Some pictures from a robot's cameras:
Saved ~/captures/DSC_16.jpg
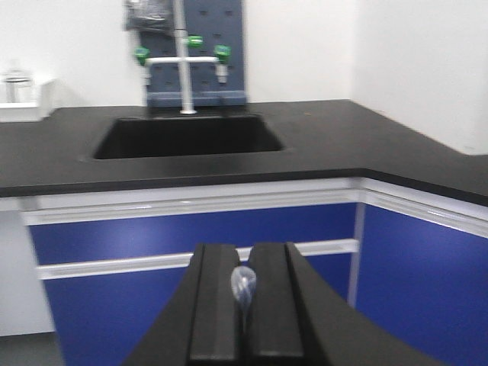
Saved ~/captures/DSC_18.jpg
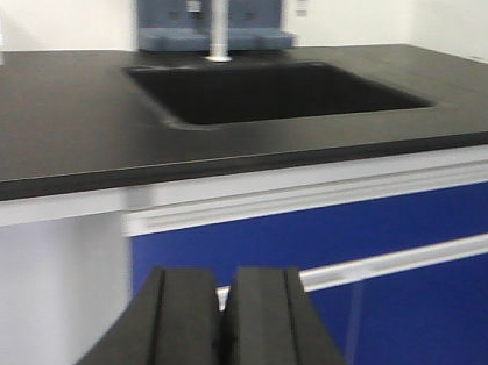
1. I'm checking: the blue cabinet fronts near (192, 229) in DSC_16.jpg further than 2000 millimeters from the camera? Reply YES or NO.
NO.
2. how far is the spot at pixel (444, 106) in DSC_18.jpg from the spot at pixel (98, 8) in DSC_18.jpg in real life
799 millimeters.
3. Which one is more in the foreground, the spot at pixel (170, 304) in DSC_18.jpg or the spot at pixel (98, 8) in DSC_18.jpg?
The spot at pixel (170, 304) in DSC_18.jpg.
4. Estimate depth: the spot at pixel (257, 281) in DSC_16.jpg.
92 millimeters.
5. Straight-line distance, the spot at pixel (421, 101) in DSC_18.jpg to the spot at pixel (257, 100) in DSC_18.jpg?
369 millimeters.
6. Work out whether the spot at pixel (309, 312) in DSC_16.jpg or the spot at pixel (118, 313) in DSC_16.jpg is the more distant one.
The spot at pixel (118, 313) in DSC_16.jpg.
